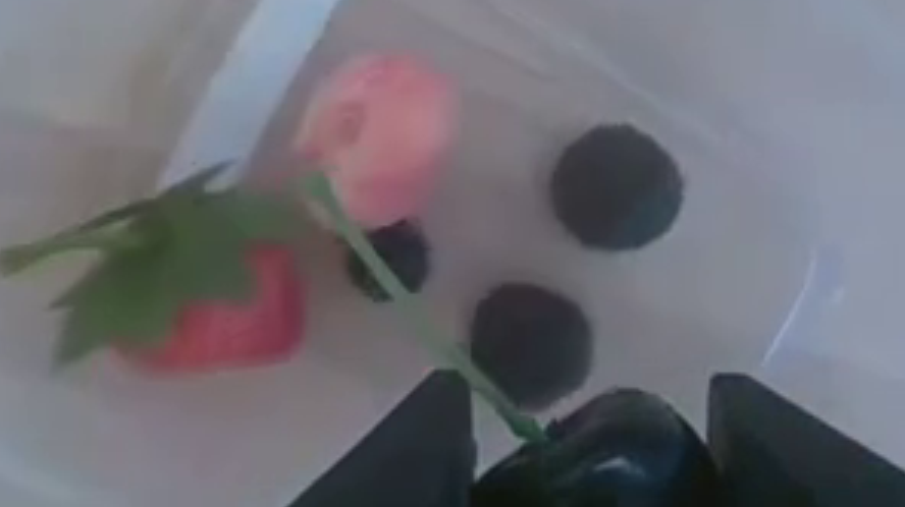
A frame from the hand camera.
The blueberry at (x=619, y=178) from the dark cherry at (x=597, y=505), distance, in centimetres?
roughly 9.2 centimetres

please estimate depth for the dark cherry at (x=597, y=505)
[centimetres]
roughly 8.9 centimetres

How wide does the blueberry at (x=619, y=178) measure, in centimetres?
roughly 2.3 centimetres

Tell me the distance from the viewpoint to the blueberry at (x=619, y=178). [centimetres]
roughly 17.3 centimetres

